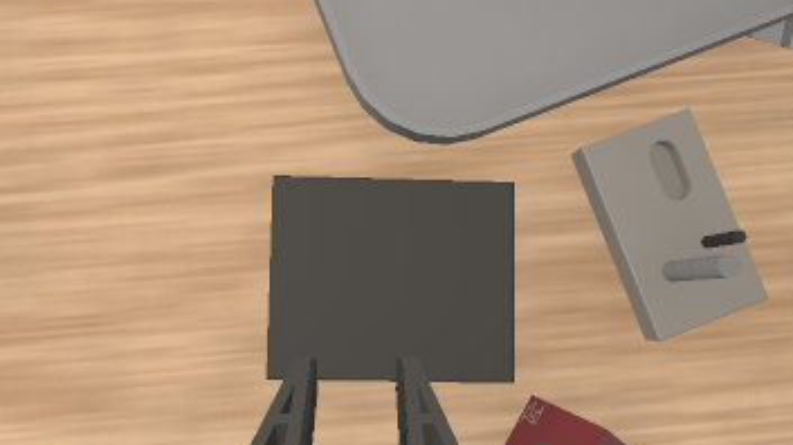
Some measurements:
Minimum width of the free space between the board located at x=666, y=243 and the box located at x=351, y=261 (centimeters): 3
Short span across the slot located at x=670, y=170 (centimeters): 1
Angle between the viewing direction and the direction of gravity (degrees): 10
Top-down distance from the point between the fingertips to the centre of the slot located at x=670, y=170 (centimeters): 13
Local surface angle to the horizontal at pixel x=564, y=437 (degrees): 90
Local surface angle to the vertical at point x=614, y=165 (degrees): 90
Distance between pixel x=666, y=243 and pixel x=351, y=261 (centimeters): 11
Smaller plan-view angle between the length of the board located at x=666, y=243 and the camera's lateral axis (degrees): 69
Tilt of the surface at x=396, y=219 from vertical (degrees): 90
